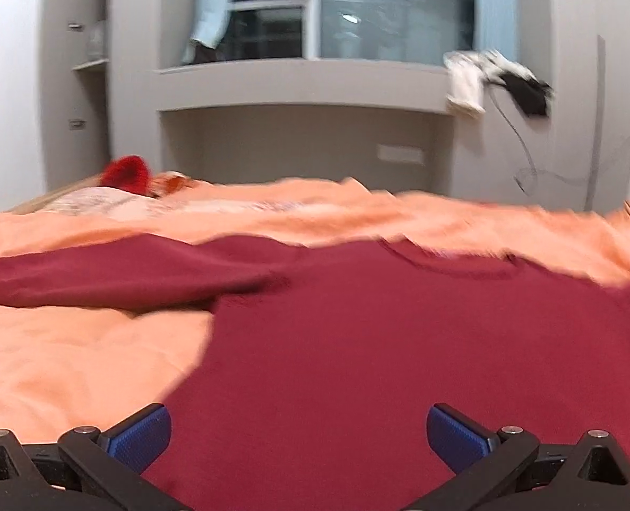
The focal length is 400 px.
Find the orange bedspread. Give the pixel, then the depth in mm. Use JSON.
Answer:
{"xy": [2, 360], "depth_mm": 245}

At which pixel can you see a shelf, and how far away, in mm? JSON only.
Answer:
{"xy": [294, 78], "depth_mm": 1651}

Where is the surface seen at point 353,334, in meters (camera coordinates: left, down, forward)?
(-0.031, 0.063, 0.313)

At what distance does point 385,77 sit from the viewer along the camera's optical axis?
161.0cm

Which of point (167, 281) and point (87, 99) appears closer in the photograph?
point (167, 281)

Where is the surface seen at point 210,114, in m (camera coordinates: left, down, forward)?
(0.611, -0.864, 2.242)

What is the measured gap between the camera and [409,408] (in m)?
0.231

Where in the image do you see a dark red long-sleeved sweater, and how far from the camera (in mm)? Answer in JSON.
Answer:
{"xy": [400, 349], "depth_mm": 292}

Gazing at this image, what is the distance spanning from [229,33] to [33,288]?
92.78 inches

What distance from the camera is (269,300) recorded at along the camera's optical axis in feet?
1.194

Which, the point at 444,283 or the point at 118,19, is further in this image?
the point at 118,19

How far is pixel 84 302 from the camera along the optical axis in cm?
35.7

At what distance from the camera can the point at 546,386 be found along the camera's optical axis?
23.9 cm

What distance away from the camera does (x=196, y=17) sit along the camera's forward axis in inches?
76.22

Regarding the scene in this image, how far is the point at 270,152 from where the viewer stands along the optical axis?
2.307 metres

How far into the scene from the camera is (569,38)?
4.584 feet

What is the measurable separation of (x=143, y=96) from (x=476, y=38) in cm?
178.8

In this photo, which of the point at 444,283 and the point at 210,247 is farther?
the point at 210,247

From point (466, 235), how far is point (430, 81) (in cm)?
128.6

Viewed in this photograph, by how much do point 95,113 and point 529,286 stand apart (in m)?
2.321
